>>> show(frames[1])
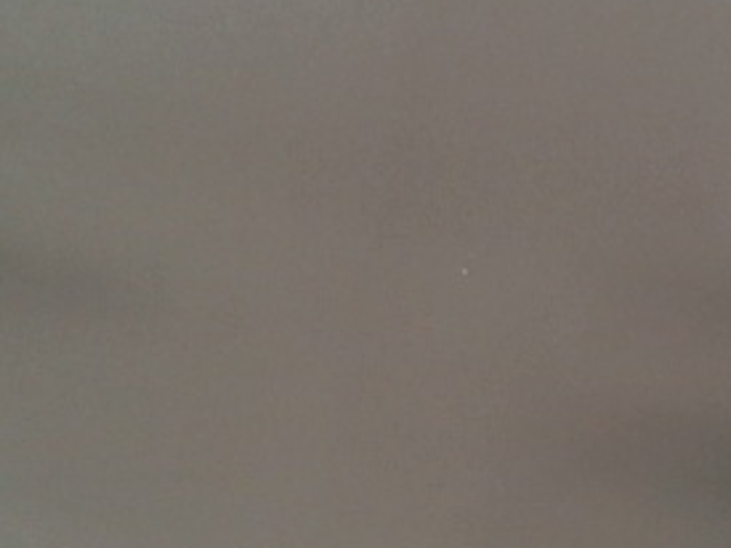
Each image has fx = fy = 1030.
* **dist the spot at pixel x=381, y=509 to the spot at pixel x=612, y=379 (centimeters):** 16
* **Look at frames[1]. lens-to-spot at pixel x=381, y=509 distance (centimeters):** 61
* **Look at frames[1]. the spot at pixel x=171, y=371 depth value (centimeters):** 61
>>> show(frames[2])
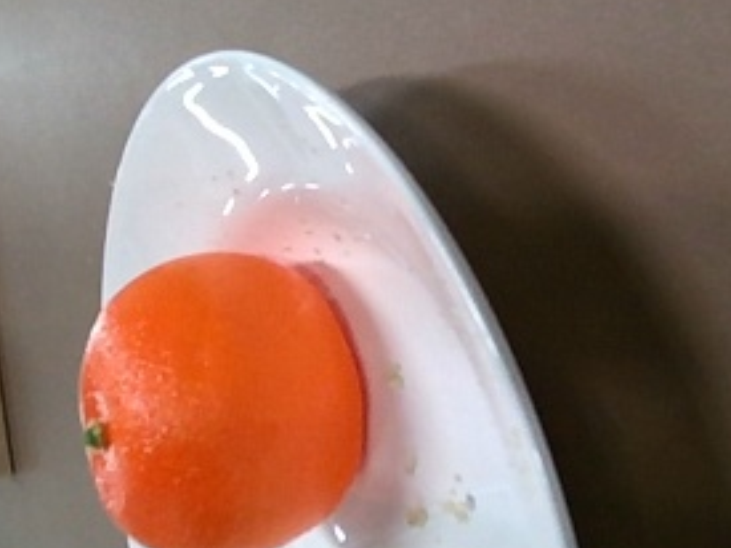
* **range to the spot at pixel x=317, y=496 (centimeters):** 25
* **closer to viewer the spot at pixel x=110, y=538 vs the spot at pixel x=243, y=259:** spot at pixel x=243, y=259
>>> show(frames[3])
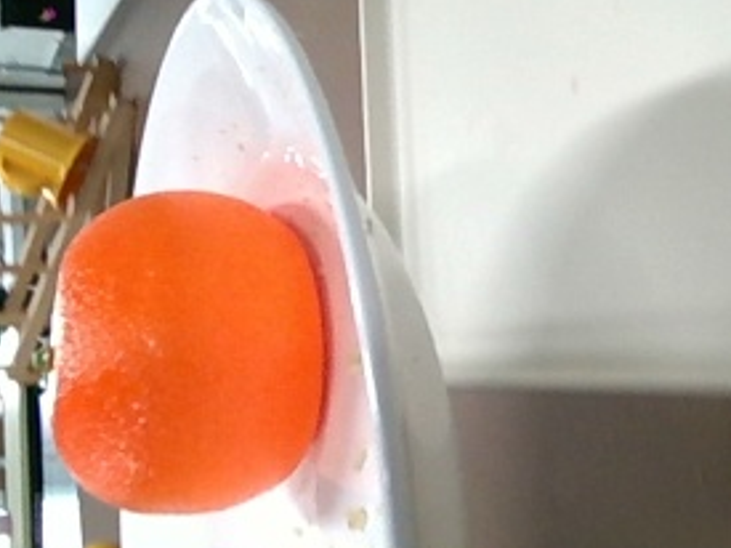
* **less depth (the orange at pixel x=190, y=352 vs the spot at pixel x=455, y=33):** orange at pixel x=190, y=352
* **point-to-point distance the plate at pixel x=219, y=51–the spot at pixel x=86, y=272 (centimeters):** 6
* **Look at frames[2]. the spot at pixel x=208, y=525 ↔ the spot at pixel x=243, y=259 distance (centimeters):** 6
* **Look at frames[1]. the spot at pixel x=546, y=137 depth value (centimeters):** 54
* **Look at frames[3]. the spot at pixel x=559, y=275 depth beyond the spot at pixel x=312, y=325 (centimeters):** 7
